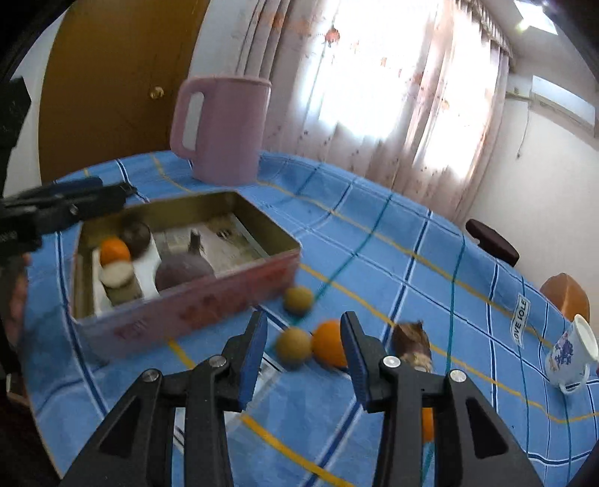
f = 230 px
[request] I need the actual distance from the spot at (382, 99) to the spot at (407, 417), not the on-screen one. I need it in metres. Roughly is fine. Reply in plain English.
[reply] Measured point to point, the spot at (382, 99) and the spot at (407, 417) are 1.41 m apart.
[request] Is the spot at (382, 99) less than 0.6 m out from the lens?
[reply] no
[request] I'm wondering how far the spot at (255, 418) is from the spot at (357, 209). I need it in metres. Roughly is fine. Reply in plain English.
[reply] Taking depth into account, the spot at (357, 209) and the spot at (255, 418) are 0.35 m apart.
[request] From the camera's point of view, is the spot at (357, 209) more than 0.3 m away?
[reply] yes
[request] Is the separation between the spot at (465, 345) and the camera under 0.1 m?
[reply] no
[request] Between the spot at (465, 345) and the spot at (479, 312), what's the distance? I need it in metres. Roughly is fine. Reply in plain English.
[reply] The estimated distance from the spot at (479, 312) to the spot at (465, 345) is 0.09 m.
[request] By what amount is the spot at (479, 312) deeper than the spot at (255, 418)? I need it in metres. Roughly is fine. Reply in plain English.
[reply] The depth of the spot at (479, 312) minus the depth of the spot at (255, 418) comes out to 0.14 m.
